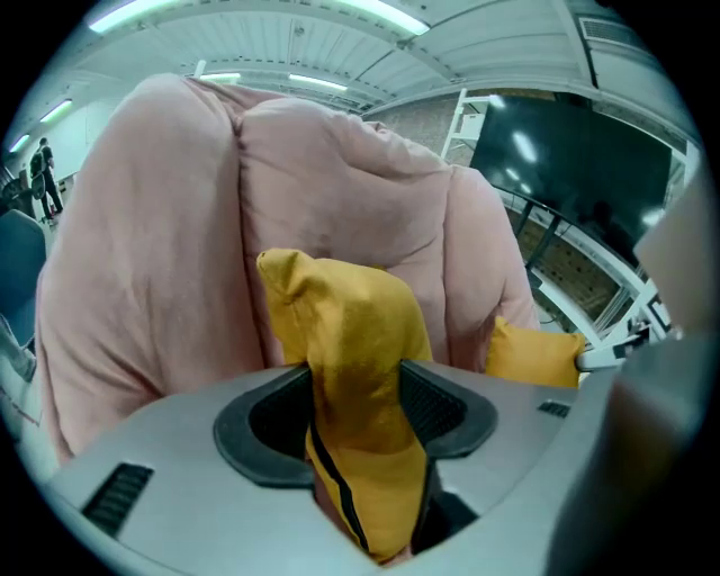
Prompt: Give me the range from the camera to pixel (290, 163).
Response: About 5.7 in

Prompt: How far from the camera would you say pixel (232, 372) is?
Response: About 4.5 in

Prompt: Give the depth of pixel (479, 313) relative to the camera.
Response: About 11.8 in

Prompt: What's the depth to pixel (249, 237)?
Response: About 6.1 in

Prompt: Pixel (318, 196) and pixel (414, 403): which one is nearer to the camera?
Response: Pixel (414, 403)

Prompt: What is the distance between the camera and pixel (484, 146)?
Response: About 31.9 in

